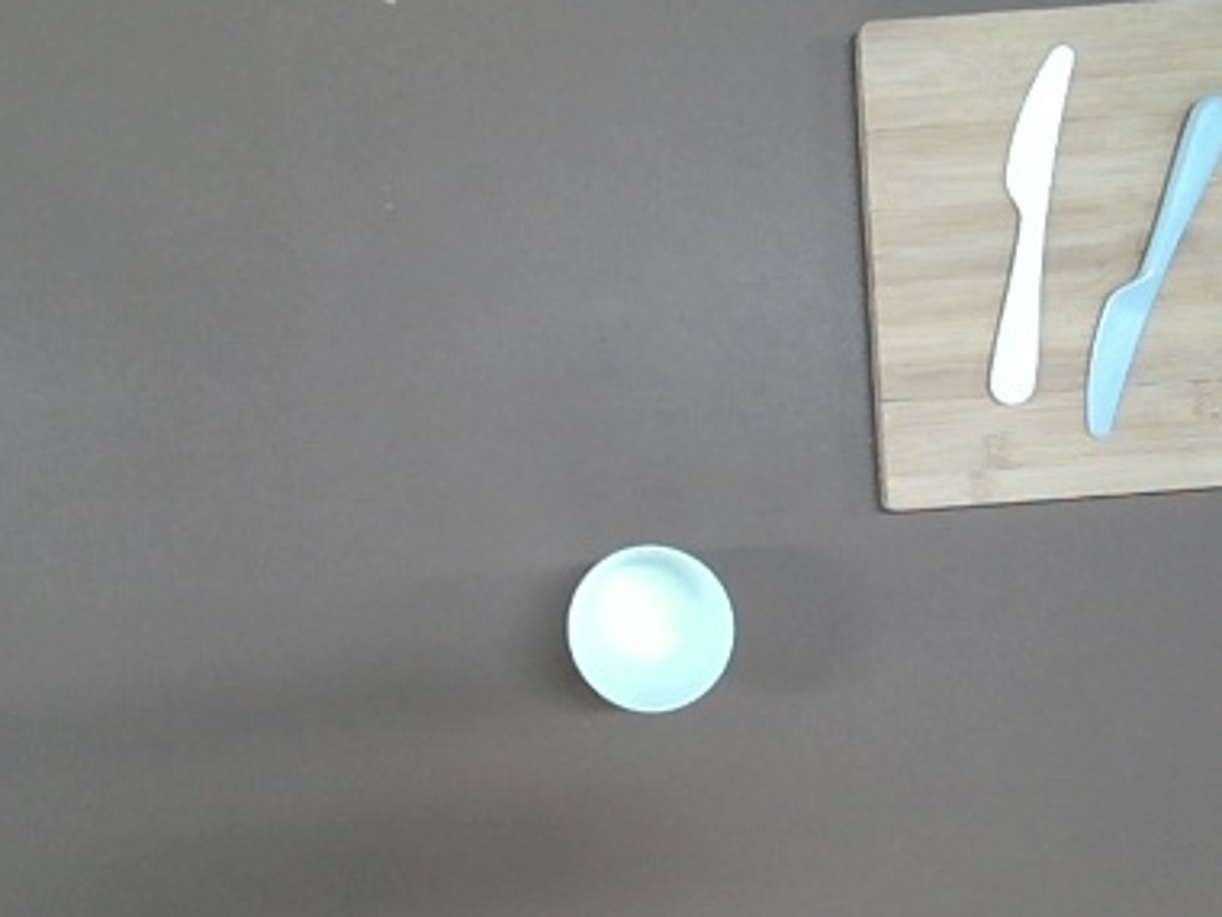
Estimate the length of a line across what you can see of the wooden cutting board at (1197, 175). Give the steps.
True size ≈ 23.9 cm
Edge pixels: (1185, 2), (1219, 484)
Apparent size = sqrt((1219 - 1185)^2 + (484 - 2)^2) = 483 px
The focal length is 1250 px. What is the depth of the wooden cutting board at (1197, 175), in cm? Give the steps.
Depth = focal length * true size / apparent size = 1250 * 23.9 / 483 = 61.9 cm
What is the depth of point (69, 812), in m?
0.660
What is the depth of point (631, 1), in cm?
61.3
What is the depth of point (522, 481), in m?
0.643
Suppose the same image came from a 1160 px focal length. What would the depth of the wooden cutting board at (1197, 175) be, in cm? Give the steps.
Depth = focal length * true size / apparent size = 1160 * 23.9 / 483 = 57.4 cm
